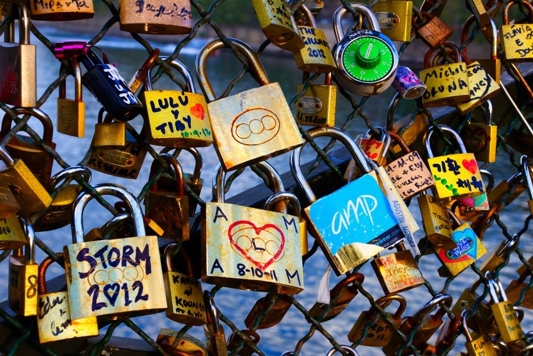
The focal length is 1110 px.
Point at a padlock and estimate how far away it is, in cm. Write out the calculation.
Pixel: (350, 199)
Opposite edges: (314, 128), (374, 254)
Size in pixels = √((374 − 314)² + (254 − 128)²) = 140 px
Physical size ≈ 9.0 cm
Distance = focal length × physical size ÷ size in pixels = 1110 × 9.0 ÷ 140 = 71.4 cm
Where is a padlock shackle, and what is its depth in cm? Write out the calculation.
Pixel: (327, 134)
Opposite edges: (293, 174), (354, 141)
Size in pixels = √((354 − 293)² + (174 − 141)²) = 69 px
Physical size ≈ 4.6 cm
Distance = focal length × physical size ÷ size in pixels = 1110 × 4.6 ÷ 69 = 74.0 cm
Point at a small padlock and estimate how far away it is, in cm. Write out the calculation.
Pixel: (247, 116)
Opposite edges: (212, 42), (268, 157)
Size in pixels = √((268 − 212)² + (157 − 42)²) = 128 px
Physical size ≈ 7.7 cm
Distance = focal length × physical size ÷ size in pixels = 1110 × 7.7 ÷ 128 = 66.8 cm
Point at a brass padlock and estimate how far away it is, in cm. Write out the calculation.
Pixel: (113, 267)
Opposite edges: (98, 185), (122, 315)
Size in pixels = √((122 − 98)² + (315 − 185)²) = 132 px
Physical size ≈ 7.4 cm
Distance = focal length × physical size ÷ size in pixels = 1110 × 7.4 ÷ 132 = 62.2 cm
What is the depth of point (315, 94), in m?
0.734
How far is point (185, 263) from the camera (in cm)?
69.1
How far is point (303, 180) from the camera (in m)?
0.731
